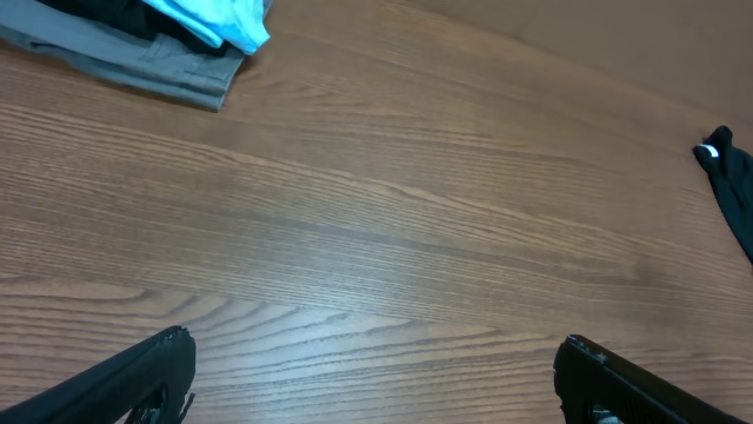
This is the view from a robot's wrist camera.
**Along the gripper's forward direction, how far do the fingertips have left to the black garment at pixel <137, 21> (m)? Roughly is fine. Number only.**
0.35

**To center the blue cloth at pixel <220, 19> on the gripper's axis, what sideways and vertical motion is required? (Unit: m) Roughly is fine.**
left by 0.17, up by 0.08

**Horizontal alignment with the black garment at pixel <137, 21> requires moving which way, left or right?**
left

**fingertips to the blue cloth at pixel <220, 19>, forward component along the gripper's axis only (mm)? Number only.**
377

